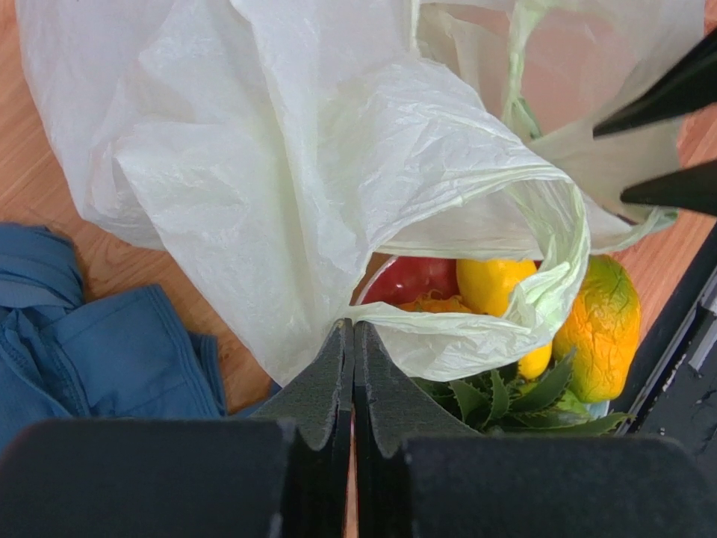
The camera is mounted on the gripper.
Input: the point at 597,265 further than 20 cm from cam
Output: Yep.
Input: Guess how far the point at 447,190 is from the lens.
Output: Approx. 15.8 cm.
Input: Of the two, the point at 705,60 and the point at 22,167, which one is farther back?
Output: The point at 22,167.
Input: i need the depth for the point at 700,425
Output: Approx. 42.2 cm.
Input: Does the point at 24,152 sit beyond the 70 cm mark from the camera?
Output: Nope.
